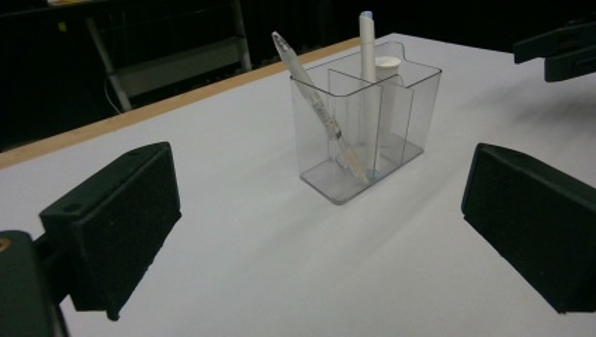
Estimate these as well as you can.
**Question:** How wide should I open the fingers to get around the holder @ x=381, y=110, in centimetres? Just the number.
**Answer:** 13.3

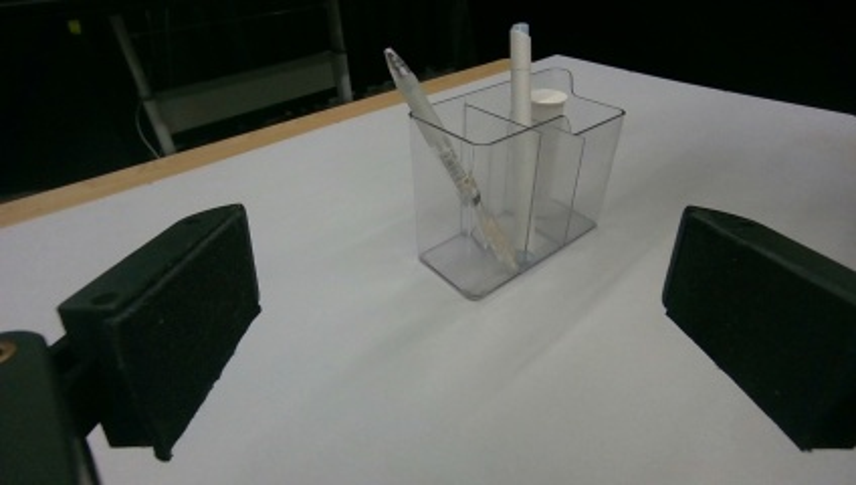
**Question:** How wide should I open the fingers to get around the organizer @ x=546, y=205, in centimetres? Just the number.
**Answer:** 13.3

